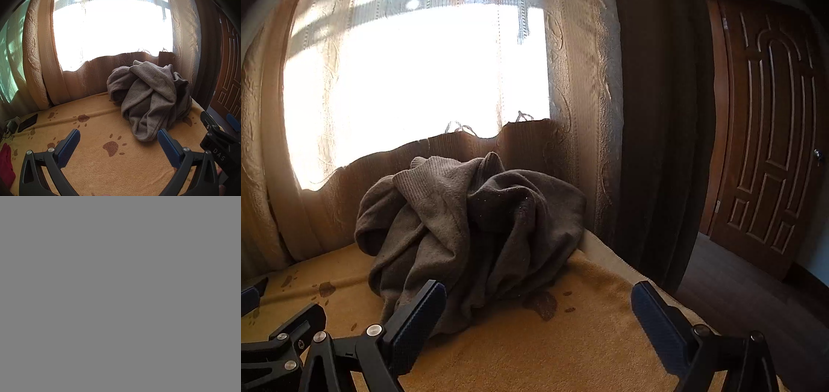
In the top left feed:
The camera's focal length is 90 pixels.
(1) Can you tell how far the crumpled grey sweater seen at (150, 96) is from the camera, in inches?
Solution: 9.8
(2) Tell me if the patterned curtain seen at (45, 60) is beyond 4 inches from the camera. Write 1 for yes and 0 for no.
Solution: 1
(3) Is it the spot at (192, 58) or the spot at (166, 146) that's closer to the camera?
Solution: spot at (166, 146)
(4) i need the depth for the spot at (72, 165)
In inches, please.
Solution: 6.7
(5) Say the depth of the spot at (177, 77). In inches, please.
Solution: 8.7
(6) Find the distance between the crumpled grey sweater seen at (150, 96) and the patterned curtain seen at (45, 60). In inches, please.
Solution: 15.8
(7) What depth would a depth sensor at the camera report for the spot at (147, 100), in inches?
Solution: 9.7
